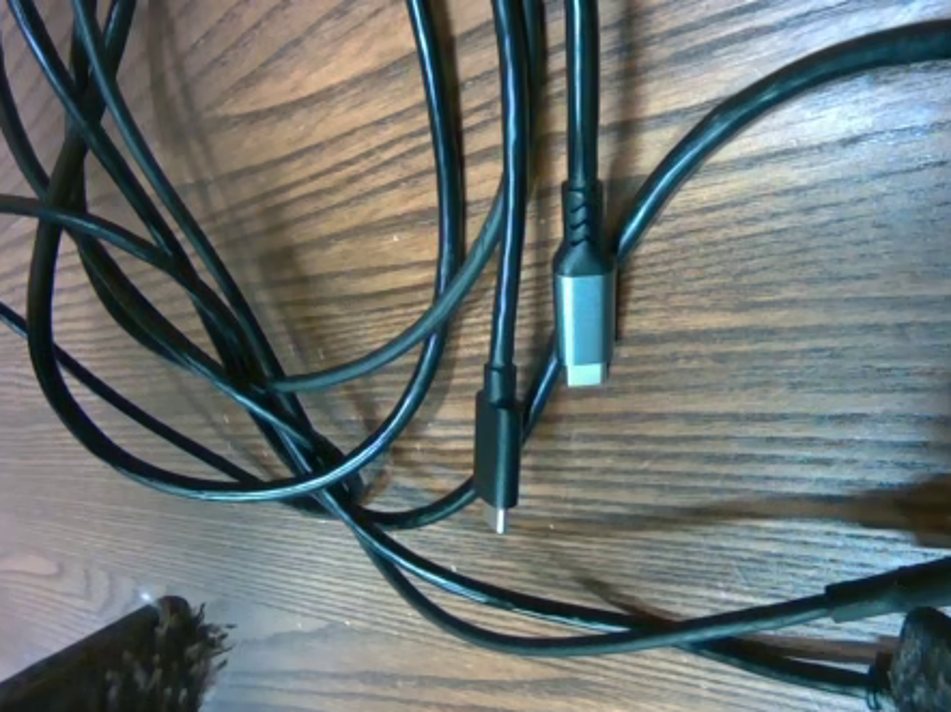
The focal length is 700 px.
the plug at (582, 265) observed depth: 121 mm
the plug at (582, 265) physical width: 11 mm
